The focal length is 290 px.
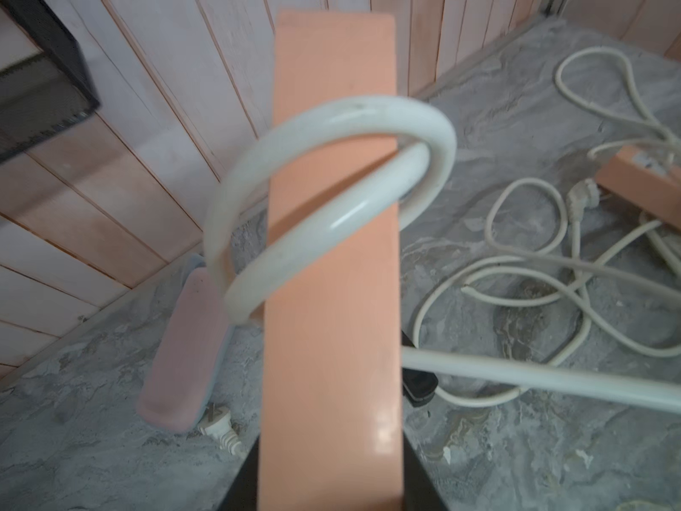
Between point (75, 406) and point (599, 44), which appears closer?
point (75, 406)

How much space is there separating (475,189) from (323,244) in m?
0.390

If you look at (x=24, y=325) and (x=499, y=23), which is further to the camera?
(x=499, y=23)

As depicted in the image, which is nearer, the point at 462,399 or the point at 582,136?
the point at 462,399

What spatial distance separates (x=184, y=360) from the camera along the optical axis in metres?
0.301

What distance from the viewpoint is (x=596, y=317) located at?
0.299 meters

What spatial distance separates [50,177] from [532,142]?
57.3 cm

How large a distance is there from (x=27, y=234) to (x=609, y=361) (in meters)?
0.592

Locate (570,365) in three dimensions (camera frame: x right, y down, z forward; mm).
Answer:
(228, 102, 292)

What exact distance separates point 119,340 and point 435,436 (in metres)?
0.397

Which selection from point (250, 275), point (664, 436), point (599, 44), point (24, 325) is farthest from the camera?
point (599, 44)

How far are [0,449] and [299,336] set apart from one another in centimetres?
51.8

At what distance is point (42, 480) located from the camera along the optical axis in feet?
0.987

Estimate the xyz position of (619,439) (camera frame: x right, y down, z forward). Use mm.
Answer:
(249, 154, 262)

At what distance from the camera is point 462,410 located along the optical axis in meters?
0.285

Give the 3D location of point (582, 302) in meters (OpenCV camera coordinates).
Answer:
(0.245, 0.045, 0.301)

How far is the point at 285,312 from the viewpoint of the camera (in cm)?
6.1

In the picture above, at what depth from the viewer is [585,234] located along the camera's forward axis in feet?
1.138

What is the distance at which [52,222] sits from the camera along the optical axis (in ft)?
0.937

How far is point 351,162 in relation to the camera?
66mm

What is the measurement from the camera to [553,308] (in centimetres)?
31.6

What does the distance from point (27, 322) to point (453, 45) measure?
713 mm

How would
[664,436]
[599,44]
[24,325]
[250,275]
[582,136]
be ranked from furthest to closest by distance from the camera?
[599,44]
[582,136]
[24,325]
[664,436]
[250,275]
